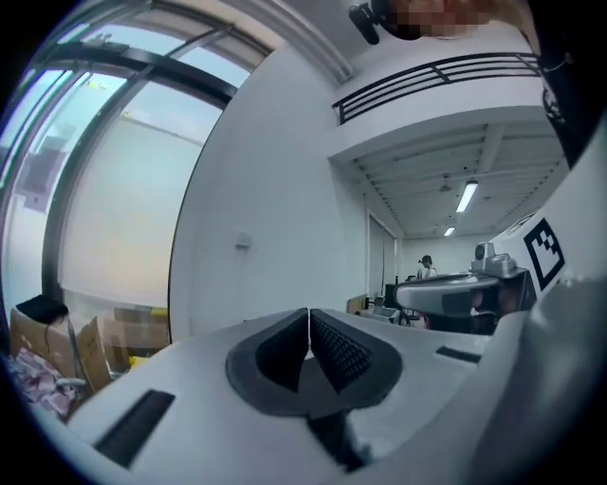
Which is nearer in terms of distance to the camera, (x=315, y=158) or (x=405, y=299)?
(x=405, y=299)

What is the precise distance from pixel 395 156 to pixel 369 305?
223.2 cm

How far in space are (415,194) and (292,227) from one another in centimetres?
273.0

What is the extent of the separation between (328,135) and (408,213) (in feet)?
9.836

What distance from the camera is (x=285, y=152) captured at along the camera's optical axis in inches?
42.76

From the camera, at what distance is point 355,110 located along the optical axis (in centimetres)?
154.4

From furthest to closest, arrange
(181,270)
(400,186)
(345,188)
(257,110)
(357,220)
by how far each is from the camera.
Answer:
1. (400,186)
2. (357,220)
3. (345,188)
4. (257,110)
5. (181,270)

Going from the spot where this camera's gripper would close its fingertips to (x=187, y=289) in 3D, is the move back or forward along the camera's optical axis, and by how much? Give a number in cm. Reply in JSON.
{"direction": "forward", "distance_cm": 46.1}

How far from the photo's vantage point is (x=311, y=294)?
1.202m

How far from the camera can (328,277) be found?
54.73 inches

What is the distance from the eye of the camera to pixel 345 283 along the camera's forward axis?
5.362 ft

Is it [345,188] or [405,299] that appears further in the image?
[345,188]

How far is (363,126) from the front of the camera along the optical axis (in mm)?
1254

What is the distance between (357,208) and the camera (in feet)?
6.584

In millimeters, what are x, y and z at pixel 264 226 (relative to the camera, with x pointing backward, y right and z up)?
(-929, -268, 84)

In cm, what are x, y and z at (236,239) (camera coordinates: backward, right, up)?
(-79.1, -39.7, 0.1)

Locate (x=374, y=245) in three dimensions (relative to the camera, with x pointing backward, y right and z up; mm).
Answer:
(-2889, 1500, -138)

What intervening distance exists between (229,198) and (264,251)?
1.304 ft

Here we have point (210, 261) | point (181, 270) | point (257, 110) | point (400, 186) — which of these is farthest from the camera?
point (400, 186)

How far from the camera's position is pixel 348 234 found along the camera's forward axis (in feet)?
5.755

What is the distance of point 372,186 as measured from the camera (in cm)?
234.6

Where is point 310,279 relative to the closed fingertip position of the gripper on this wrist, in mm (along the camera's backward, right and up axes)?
(-1096, 46, -298)

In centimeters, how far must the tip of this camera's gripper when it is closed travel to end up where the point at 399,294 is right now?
9.0

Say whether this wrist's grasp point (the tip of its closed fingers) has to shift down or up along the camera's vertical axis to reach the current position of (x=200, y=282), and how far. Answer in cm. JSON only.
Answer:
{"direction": "down", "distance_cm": 17.2}

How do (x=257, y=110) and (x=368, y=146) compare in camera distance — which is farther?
(x=368, y=146)

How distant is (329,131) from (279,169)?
1.197 meters

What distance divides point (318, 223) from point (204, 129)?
1300mm
